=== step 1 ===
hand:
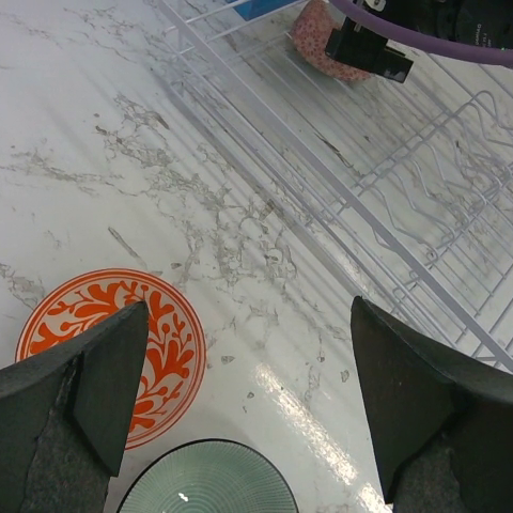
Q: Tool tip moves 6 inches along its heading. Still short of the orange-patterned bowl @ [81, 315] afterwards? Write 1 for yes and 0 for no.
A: 0
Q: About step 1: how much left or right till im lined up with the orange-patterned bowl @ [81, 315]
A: left: 4.7 inches
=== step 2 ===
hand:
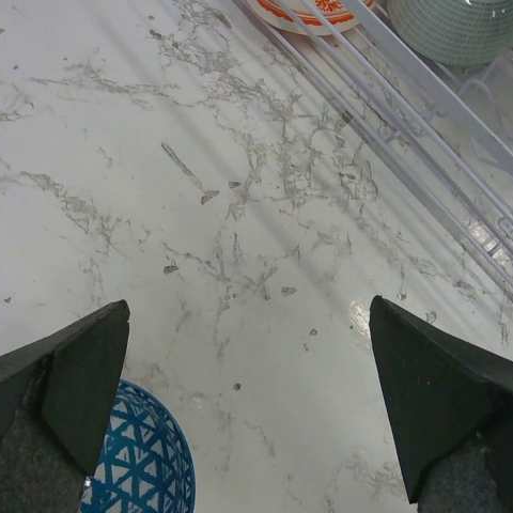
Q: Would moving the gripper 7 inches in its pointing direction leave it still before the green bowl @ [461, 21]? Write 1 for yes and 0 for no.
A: 1
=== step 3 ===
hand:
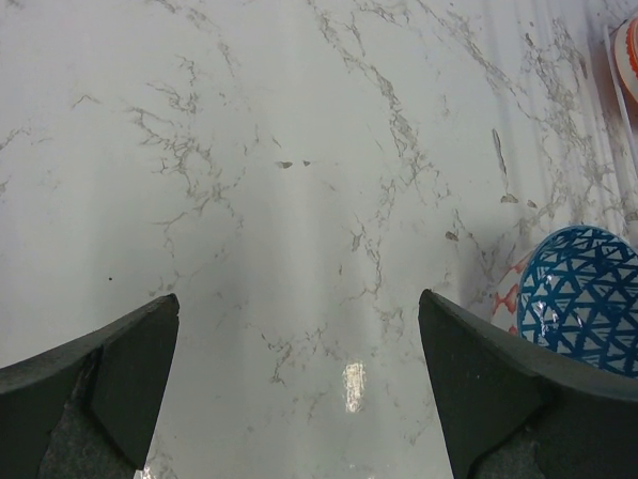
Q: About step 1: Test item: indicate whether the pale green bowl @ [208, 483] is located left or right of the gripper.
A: left
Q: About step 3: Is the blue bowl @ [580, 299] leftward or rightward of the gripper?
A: right
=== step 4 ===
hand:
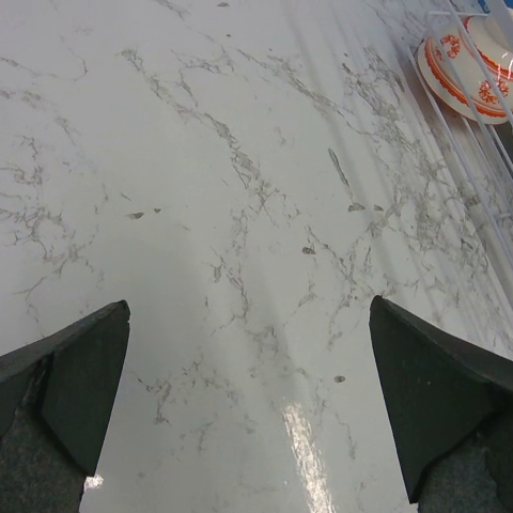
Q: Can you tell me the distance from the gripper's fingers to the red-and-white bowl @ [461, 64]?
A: 13.4 inches
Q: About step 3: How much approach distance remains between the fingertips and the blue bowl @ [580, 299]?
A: 2.9 inches
